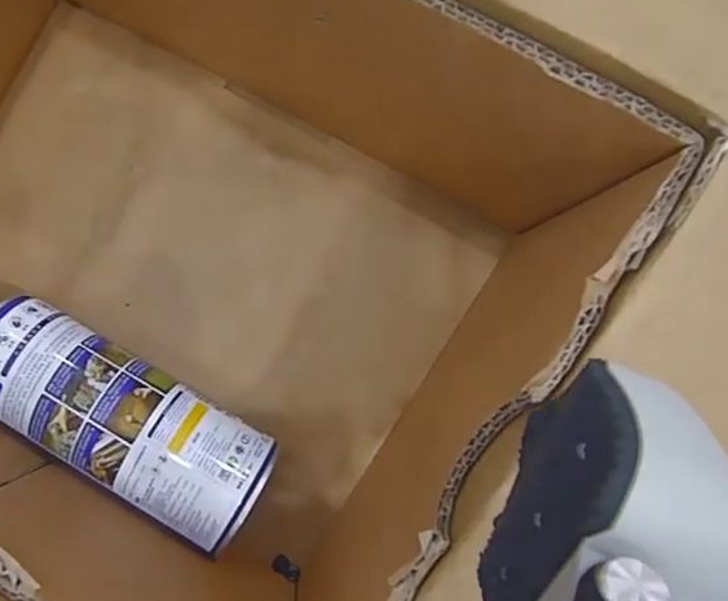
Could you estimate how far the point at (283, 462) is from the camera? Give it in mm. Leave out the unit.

329

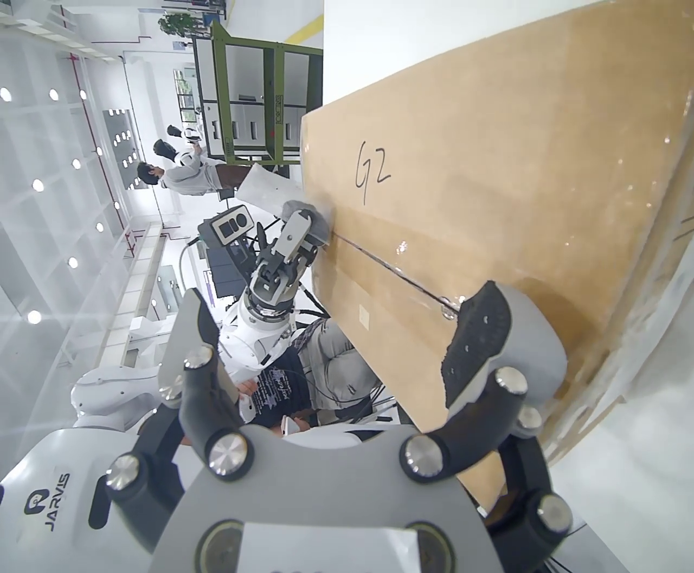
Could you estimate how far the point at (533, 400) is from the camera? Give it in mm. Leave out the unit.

69

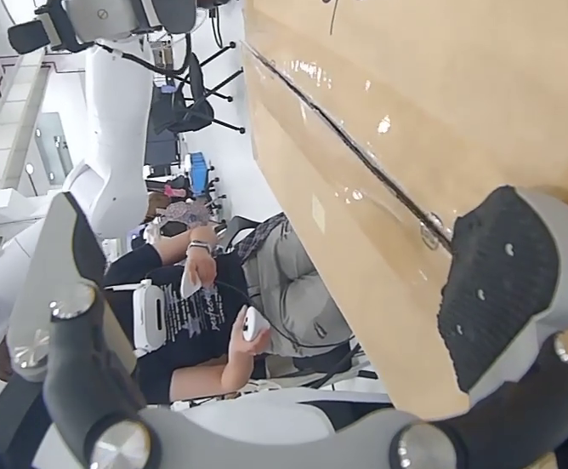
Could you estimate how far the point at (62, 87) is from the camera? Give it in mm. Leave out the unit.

5775

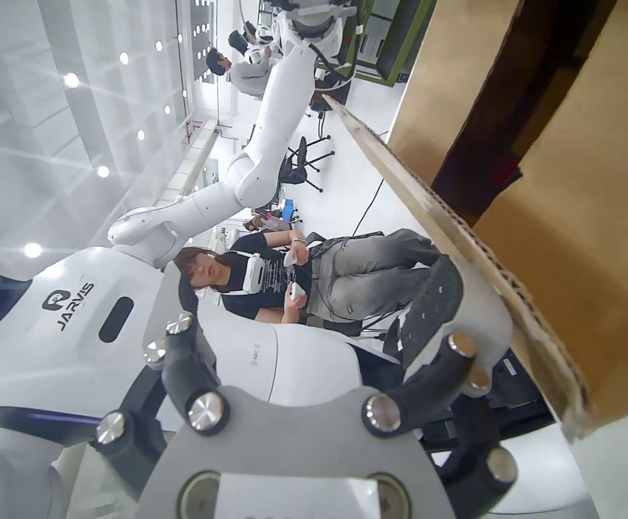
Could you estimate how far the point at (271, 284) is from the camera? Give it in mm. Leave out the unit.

1041

